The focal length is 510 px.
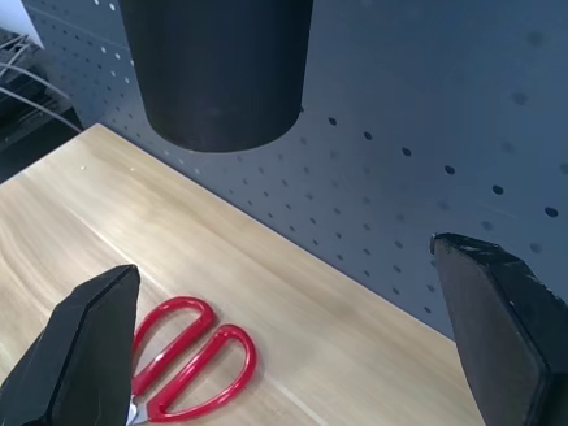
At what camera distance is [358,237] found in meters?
0.354

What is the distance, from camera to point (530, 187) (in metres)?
0.242

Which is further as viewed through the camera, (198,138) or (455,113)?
(455,113)

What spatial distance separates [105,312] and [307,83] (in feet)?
0.785

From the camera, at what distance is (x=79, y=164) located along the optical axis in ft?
1.733

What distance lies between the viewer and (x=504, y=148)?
24.2cm

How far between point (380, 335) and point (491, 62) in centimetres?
20.2

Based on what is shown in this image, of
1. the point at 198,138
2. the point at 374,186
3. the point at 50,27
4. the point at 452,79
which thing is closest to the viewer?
the point at 198,138

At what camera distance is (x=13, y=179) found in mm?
512

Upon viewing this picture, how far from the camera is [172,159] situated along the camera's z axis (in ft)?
1.645

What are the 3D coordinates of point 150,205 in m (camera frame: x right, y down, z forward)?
(-0.126, -0.006, 0.475)

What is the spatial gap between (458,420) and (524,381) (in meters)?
0.264

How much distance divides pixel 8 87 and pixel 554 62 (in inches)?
33.20

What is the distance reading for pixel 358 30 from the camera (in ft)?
0.876

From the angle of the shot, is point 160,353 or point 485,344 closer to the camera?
point 485,344

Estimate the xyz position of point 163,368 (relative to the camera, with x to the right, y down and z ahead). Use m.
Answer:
(-0.085, 0.110, 0.350)

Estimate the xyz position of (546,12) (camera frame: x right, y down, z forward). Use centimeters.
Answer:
(9.8, -7.5, 20.3)

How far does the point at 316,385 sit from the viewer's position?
339 mm

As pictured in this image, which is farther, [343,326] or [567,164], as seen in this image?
[343,326]

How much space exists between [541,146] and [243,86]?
0.138 metres

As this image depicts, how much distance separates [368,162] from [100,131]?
37.3 centimetres

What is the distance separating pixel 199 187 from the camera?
1.605 feet

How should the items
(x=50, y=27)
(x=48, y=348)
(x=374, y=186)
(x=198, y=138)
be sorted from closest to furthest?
(x=48, y=348) → (x=198, y=138) → (x=374, y=186) → (x=50, y=27)
